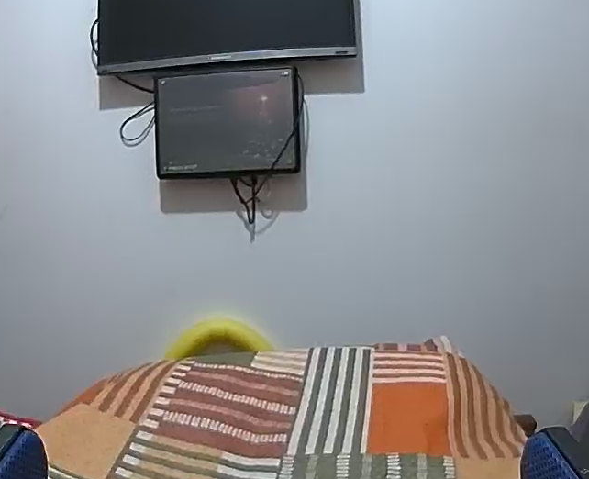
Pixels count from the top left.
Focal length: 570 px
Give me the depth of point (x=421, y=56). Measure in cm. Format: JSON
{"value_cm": 152}
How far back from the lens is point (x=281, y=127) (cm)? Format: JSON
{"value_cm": 148}
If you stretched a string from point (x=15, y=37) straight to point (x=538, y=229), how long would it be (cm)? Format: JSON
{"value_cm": 170}
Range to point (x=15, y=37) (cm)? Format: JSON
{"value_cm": 156}
